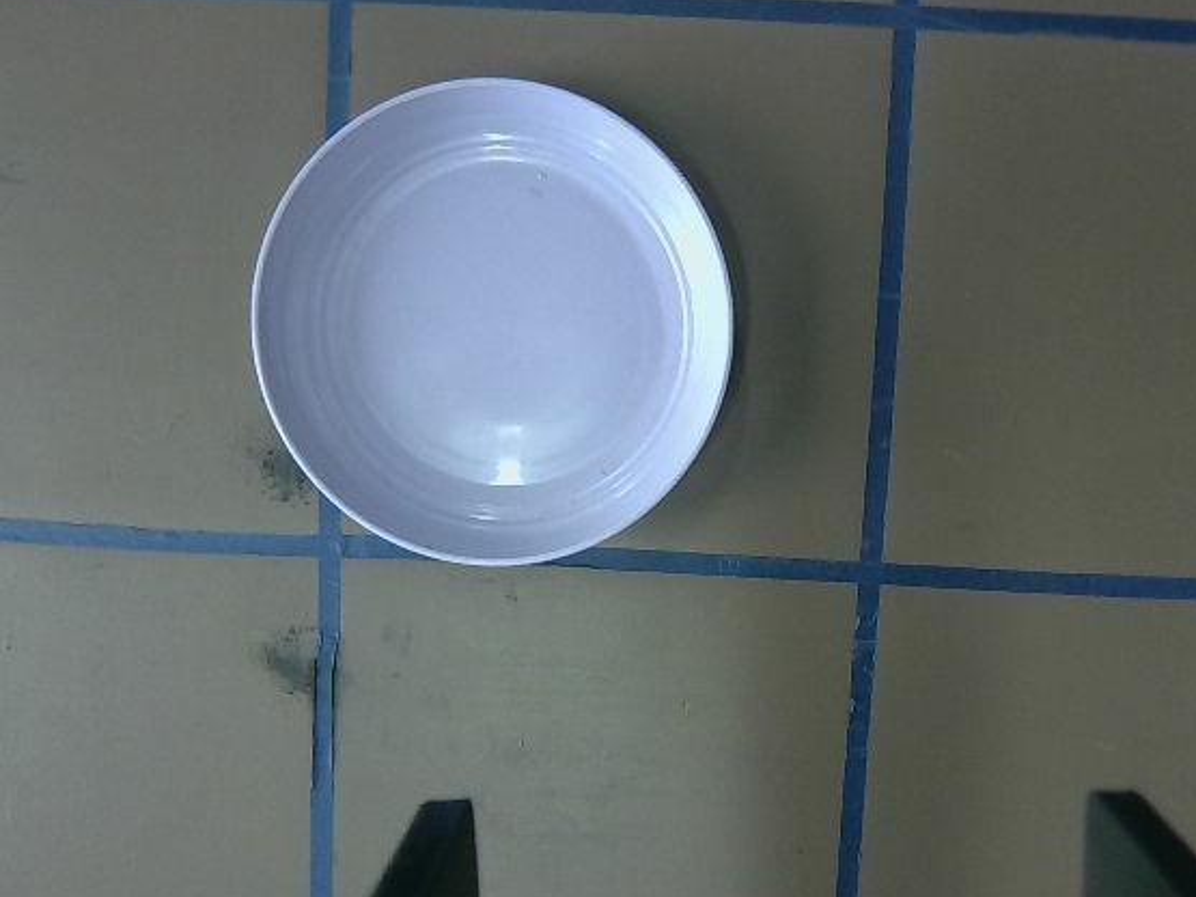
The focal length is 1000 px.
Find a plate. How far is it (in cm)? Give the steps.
Location: (490, 322)
Edges: (491, 78), (491, 563)
Apparent size = 563 - 78 = 485 px
True size ~ 19.9 cm
Distance = focal length * true size / apparent size = 1000 * 19.9 / 485 = 41.0 cm
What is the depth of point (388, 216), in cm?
42.4
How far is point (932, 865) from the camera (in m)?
0.451
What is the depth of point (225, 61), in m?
0.429
